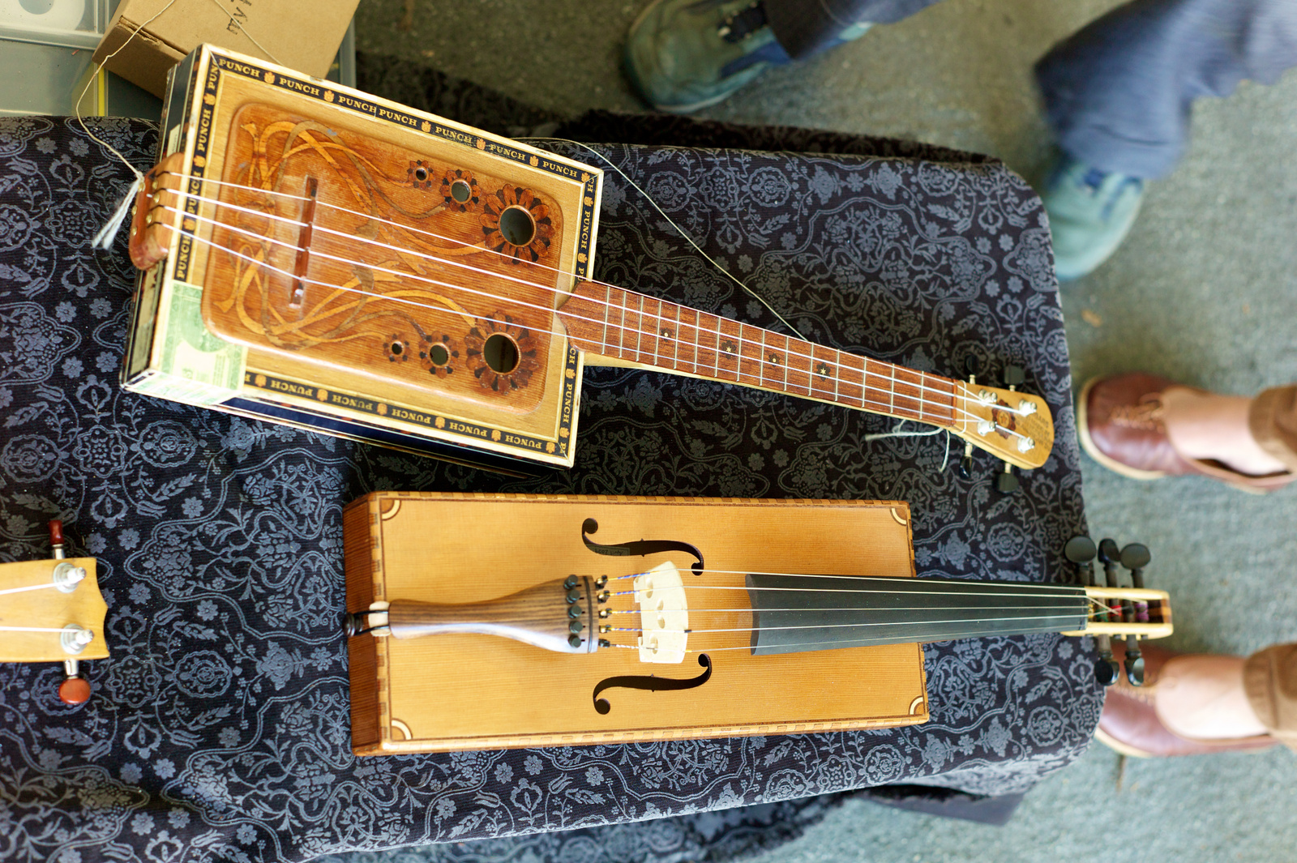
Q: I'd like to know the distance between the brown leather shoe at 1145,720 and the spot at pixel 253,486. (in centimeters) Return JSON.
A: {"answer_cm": 119.4}
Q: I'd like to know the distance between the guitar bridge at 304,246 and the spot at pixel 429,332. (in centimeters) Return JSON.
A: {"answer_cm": 11.0}
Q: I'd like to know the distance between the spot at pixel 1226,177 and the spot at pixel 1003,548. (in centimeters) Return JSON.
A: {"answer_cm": 95.7}
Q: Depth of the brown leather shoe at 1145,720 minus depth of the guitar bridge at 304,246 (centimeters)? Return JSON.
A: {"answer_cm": 72.2}
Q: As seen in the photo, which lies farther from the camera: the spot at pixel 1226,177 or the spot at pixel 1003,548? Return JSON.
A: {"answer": "spot at pixel 1226,177"}
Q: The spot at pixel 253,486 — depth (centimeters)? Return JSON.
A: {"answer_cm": 100.6}
